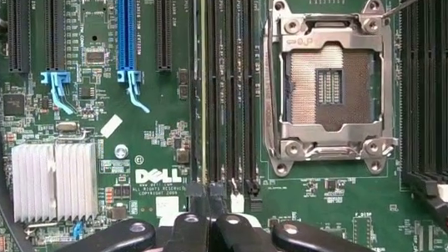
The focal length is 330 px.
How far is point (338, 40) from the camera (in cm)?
18.4
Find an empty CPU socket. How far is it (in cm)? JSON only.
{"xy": [328, 86], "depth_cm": 18.8}
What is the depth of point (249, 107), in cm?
18.7
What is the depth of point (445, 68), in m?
0.187
